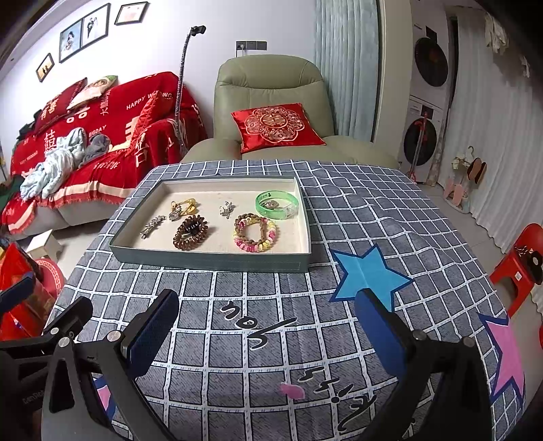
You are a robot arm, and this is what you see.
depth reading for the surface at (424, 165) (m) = 1.59
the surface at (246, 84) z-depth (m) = 1.08
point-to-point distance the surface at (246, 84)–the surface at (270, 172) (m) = 0.99
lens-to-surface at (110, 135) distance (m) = 1.15
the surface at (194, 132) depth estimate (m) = 1.28
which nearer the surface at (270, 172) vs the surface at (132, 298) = surface at (132, 298)
